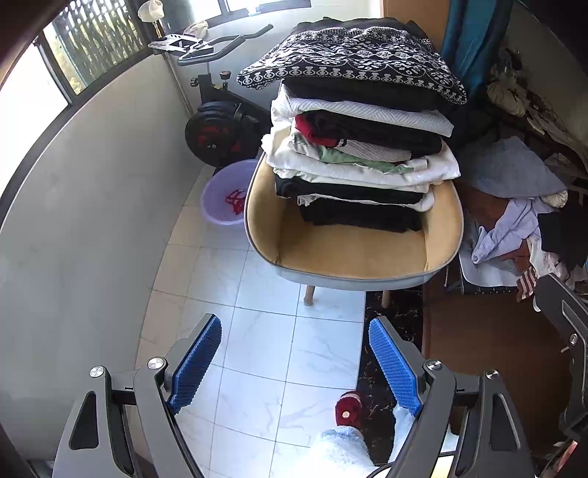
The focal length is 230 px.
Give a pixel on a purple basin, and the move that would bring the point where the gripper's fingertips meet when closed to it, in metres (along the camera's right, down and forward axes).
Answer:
(226, 191), offset (-0.410, -0.415, 1.153)

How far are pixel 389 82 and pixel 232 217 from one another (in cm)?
110.2

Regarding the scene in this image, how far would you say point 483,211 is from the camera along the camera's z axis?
0.46 m

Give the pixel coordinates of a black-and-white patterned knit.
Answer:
(352, 59)

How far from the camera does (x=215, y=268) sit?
3.596 feet

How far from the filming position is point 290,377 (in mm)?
835

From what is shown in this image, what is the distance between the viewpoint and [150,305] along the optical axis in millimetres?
1066

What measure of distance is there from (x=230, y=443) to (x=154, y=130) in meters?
1.62

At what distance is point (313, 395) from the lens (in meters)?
0.79

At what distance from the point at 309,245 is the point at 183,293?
79.9 centimetres

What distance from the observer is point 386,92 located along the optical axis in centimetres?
31.7

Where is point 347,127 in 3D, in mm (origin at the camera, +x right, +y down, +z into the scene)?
(102, -247, 381)

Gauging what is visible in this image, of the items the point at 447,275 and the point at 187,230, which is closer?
the point at 447,275

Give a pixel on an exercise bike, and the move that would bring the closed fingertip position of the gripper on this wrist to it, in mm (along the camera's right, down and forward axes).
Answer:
[217, 121], offset (-397, -719, 844)

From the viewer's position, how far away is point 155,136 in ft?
3.16

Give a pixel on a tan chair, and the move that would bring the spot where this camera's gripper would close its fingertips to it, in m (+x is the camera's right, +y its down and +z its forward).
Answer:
(348, 254), offset (0.145, -0.035, 0.457)

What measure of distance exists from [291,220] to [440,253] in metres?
0.42

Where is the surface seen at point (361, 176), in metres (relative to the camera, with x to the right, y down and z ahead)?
(0.149, -0.173, 0.465)

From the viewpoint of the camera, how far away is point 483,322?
753 millimetres

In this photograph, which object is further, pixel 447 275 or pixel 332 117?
pixel 447 275

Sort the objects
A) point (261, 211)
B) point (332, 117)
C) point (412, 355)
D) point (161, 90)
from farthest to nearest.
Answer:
1. point (161, 90)
2. point (261, 211)
3. point (332, 117)
4. point (412, 355)
